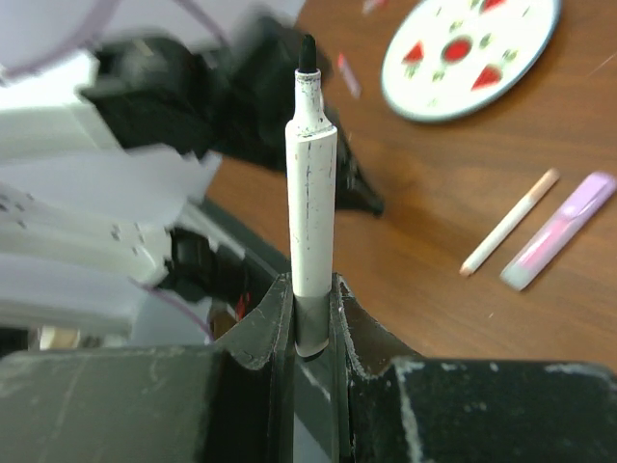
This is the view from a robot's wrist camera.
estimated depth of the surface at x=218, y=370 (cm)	3.8
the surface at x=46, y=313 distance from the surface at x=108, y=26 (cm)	51.0
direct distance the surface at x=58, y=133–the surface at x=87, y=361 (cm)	29.9
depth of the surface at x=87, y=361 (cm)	3.4
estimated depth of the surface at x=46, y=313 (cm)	68.4
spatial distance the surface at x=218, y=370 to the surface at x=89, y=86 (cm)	27.4
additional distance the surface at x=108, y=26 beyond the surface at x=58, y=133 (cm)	33.0
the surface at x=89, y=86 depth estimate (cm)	24.6
